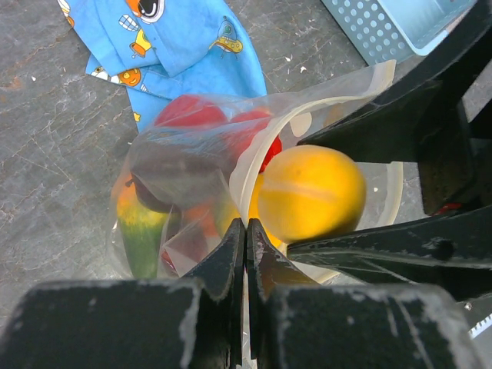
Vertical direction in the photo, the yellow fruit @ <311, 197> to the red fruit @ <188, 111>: up.
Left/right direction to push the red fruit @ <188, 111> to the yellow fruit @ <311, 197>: right.
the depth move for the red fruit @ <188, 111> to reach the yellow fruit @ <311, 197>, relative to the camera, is closer
